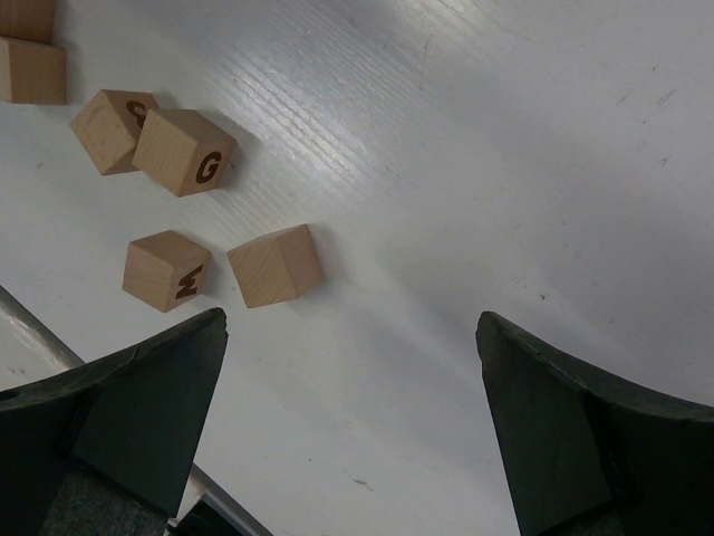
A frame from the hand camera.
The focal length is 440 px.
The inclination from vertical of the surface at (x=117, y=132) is 87 degrees.
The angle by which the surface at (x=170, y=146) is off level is 1 degree.
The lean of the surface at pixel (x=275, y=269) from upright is 89 degrees.
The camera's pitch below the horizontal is 63 degrees.
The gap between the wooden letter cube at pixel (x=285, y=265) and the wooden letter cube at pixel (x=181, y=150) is 33 mm.
